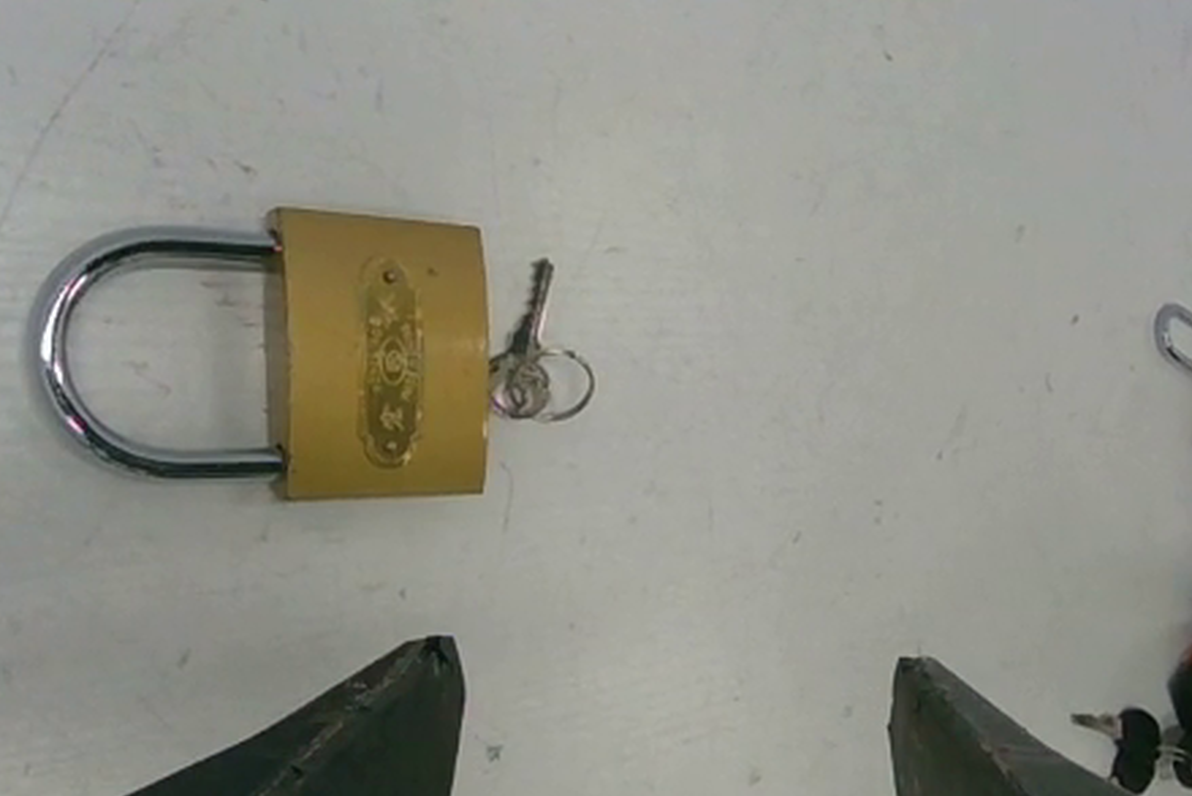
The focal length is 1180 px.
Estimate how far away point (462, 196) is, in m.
0.303
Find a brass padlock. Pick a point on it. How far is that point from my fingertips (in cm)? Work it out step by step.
Where the fingertips would meet: at (669, 672), depth ≈ 14.9 cm
Brass padlock: at (392, 389), depth ≈ 27.8 cm
Forward = object depth - fingertip depth = 27.8 - 14.9 = 12.9 cm
Right of the fingertips ≈ -7.0 cm
Down from the fingertips ≈ -5.2 cm
Straight-line distance = √(forward² + right² + down²) = √(12.9² + (-7.0)² + (-5.2)²) = 15.6 cm
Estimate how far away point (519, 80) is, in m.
0.311
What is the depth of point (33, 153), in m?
0.245
